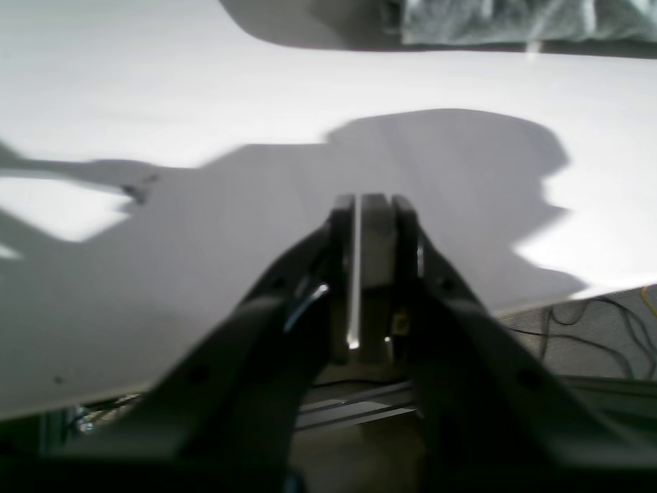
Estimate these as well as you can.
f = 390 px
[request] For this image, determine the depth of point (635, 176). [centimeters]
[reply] The depth is 20.1 centimeters.
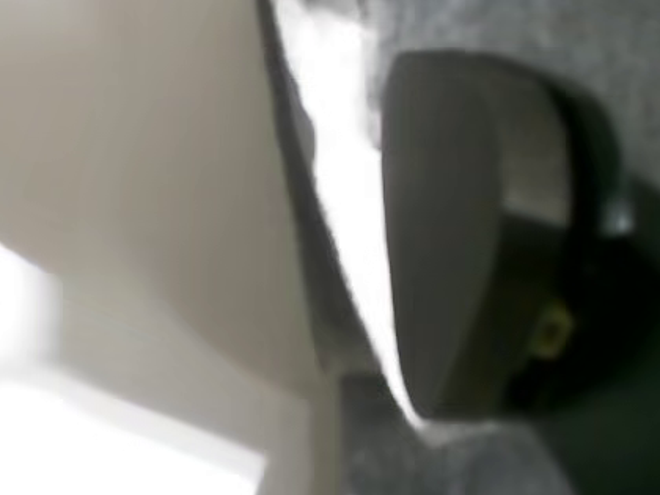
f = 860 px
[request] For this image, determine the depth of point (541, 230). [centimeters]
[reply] The depth is 7.8 centimeters.
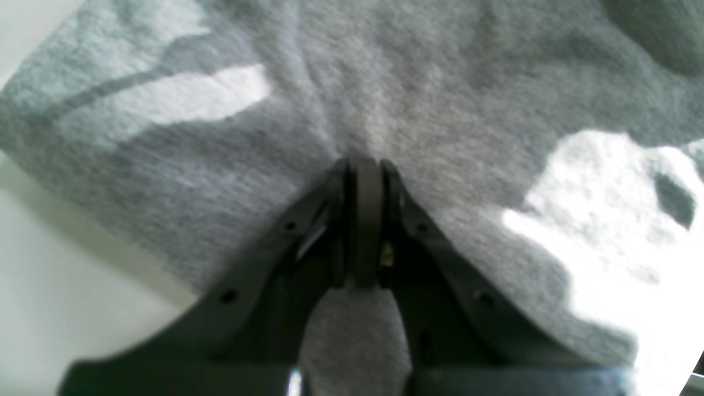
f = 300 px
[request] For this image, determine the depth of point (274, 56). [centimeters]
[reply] The depth is 12.2 centimeters.
